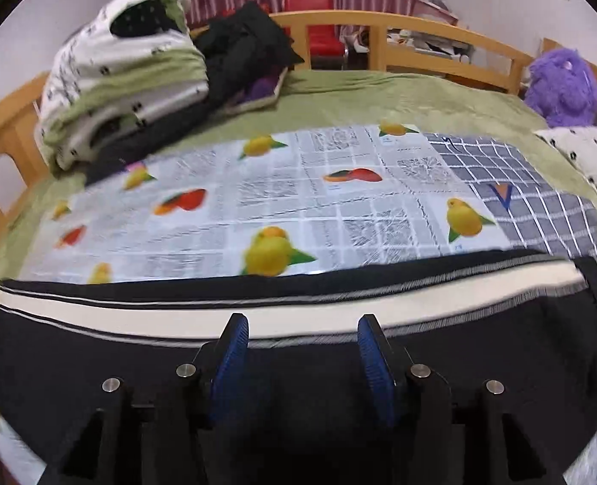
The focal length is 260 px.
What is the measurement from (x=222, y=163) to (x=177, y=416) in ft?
1.366

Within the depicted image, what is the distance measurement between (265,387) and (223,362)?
11.5 cm

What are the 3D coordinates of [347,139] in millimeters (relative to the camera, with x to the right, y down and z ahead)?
(83, -176, 419)

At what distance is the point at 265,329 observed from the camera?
0.674 ft

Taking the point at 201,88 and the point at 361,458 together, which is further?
the point at 201,88

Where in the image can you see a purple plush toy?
(563, 85)

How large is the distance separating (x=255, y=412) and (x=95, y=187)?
562 mm

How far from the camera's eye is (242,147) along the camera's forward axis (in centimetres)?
43.6

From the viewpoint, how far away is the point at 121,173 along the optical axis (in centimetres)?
46.2

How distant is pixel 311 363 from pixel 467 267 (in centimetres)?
16.6

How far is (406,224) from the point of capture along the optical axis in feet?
0.954

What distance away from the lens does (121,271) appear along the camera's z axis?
0.284 metres

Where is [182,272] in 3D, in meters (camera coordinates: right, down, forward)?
(-0.131, 0.033, 0.275)

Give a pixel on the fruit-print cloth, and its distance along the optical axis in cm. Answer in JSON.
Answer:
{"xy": [298, 194], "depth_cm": 33.7}

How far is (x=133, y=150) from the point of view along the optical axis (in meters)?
0.483

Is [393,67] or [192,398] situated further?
[393,67]

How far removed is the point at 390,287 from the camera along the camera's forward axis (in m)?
0.215

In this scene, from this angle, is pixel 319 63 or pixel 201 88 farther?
pixel 319 63

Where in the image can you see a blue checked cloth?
(554, 202)

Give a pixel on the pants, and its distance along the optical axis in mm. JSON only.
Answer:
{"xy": [298, 371], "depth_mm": 180}

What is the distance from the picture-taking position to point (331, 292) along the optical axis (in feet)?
0.733
